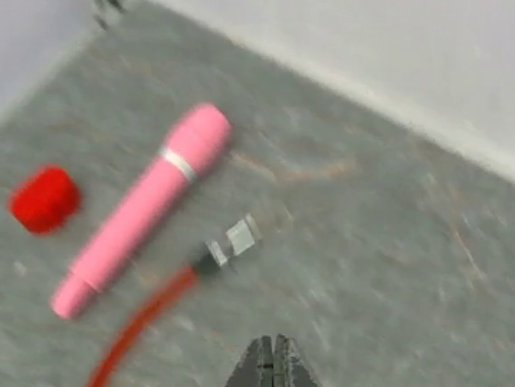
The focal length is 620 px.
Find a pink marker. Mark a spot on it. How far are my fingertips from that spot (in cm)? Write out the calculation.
Where the fingertips would meet: at (275, 350), depth ≈ 14.9 cm
Pink marker: at (196, 138), depth ≈ 57.1 cm
Forward = object depth - fingertip depth = 57.1 - 14.9 = 42.2 cm
Right of the fingertips ≈ -7.6 cm
Down from the fingertips ≈ -14.6 cm
Distance = sqrt(forward^2 + right^2 + down^2) = sqrt(42.2^2 + (-7.6)^2 + (-14.6)^2) = 45.3 cm
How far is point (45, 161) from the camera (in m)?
0.63
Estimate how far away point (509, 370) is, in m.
0.49
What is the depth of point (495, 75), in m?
0.50
